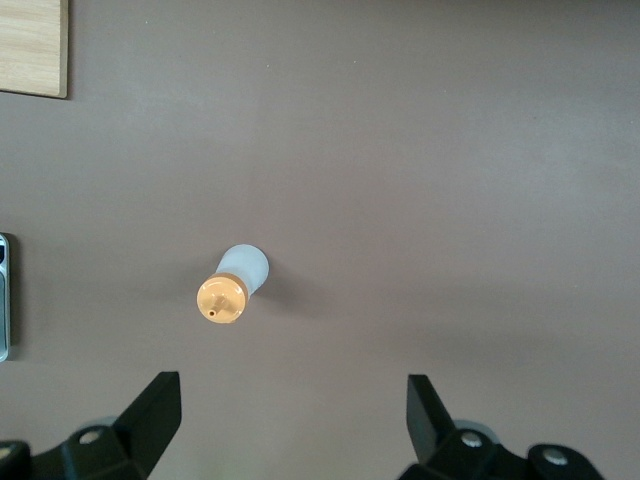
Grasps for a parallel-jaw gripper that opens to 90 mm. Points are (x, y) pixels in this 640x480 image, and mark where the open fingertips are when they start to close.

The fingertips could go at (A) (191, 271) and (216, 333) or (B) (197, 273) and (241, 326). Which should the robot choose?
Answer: B

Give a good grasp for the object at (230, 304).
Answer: [[200, 273], [250, 317]]

